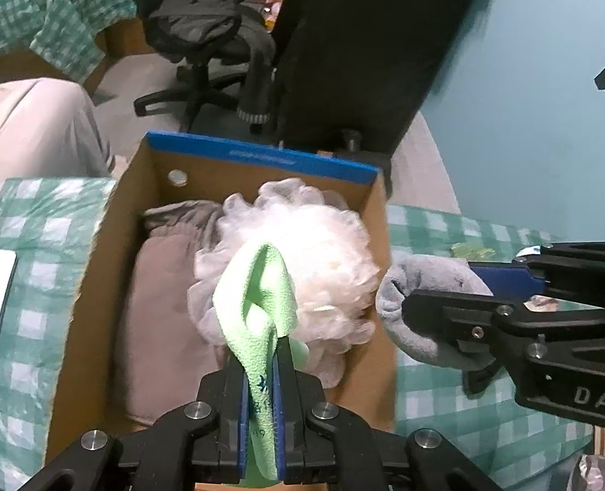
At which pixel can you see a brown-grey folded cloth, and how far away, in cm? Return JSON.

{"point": [154, 305], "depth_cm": 25.5}

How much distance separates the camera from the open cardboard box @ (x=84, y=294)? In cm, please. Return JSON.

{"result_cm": 19.7}

